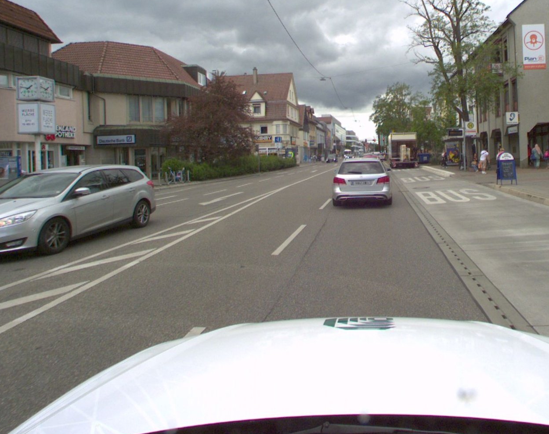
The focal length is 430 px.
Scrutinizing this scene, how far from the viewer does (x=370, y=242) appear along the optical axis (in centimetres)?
742

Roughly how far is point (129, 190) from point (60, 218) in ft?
6.62

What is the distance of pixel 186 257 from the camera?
23.6ft

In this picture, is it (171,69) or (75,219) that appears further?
(171,69)

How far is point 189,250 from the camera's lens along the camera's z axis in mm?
7571

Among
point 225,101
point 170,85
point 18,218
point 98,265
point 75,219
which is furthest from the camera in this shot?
point 170,85

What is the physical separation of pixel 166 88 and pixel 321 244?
33425 millimetres

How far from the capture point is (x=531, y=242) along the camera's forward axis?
20.9 feet

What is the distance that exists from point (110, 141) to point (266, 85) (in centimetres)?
3890

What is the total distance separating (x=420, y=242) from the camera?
23.4 feet

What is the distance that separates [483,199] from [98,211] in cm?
1011

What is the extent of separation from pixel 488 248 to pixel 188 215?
8037 mm

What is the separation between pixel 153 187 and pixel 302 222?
12.4 feet

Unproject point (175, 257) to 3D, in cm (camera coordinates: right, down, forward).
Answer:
(-145, 58, 714)

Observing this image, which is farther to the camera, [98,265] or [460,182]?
[460,182]

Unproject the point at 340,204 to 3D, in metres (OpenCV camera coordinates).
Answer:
(2.03, -0.37, 12.85)

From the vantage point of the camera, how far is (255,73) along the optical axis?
69606 millimetres

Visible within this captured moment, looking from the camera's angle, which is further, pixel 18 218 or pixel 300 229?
pixel 300 229

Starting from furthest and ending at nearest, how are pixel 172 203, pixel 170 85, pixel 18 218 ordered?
pixel 170 85
pixel 172 203
pixel 18 218

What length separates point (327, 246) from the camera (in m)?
7.34

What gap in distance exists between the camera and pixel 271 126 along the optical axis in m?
65.9

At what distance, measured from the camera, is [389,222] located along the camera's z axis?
928cm

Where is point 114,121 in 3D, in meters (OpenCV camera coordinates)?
(-12.38, -7.64, 36.11)
